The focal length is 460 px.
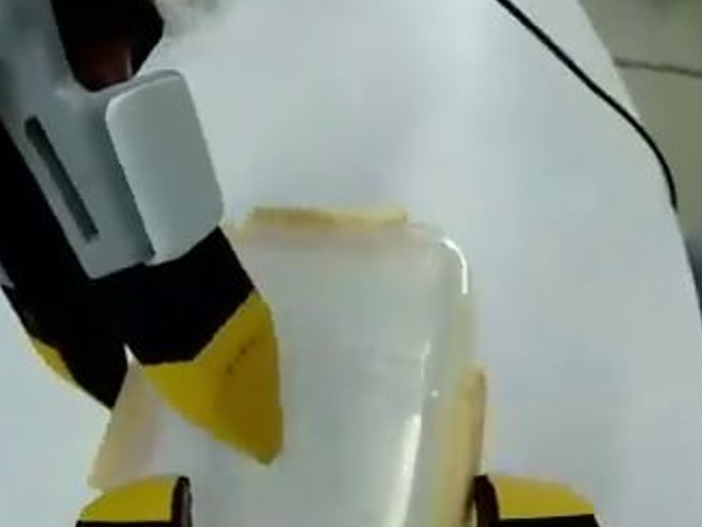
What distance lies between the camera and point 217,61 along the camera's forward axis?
42.7cm

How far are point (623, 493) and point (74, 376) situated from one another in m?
0.22

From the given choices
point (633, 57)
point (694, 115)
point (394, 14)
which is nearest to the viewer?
point (394, 14)

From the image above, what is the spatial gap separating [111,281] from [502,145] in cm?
26.2

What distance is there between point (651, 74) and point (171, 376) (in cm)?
208.8

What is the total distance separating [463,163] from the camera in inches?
10.96

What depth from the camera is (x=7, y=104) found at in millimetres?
58

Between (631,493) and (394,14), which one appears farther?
(394,14)

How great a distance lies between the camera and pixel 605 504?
15.3 centimetres

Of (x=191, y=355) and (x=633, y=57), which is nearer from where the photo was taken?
(x=191, y=355)

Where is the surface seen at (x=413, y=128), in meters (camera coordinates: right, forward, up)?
(0.044, 0.305, 0.093)

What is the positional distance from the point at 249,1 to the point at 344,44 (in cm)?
22.7

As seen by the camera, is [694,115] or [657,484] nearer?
[657,484]

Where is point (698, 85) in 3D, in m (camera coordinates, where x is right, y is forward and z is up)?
(1.502, 1.438, 0.765)

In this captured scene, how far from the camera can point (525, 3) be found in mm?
403

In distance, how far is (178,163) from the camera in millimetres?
65

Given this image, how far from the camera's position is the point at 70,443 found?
8.24 inches

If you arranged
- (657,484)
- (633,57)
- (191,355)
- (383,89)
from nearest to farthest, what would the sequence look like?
1. (191,355)
2. (657,484)
3. (383,89)
4. (633,57)

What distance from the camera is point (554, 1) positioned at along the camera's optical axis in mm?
402

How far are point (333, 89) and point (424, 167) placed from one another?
0.396 ft

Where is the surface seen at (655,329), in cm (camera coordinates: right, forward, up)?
(15.3, 19.2, -3.2)

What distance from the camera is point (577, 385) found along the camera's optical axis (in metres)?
0.19

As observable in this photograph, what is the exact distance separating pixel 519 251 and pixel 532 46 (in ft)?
0.75
